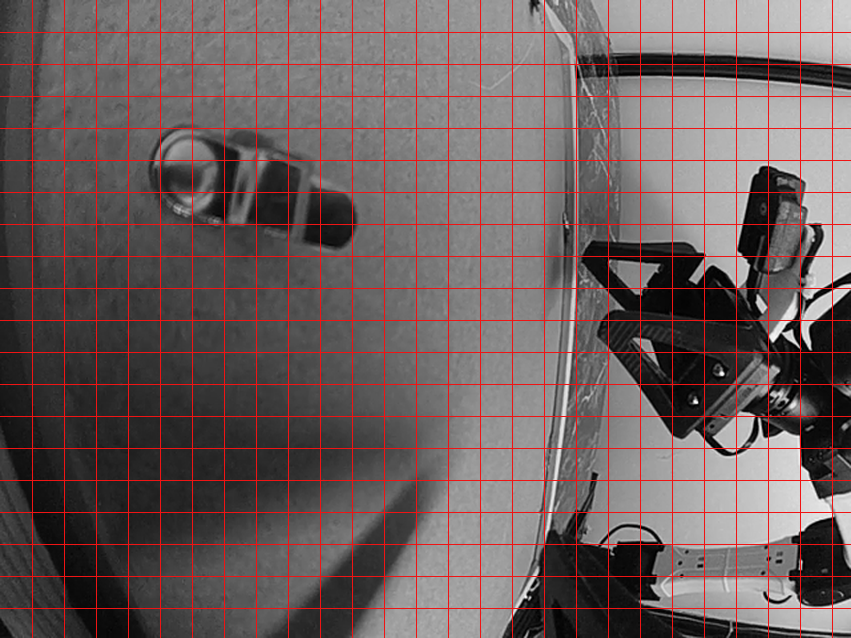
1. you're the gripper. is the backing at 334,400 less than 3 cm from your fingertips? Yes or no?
no
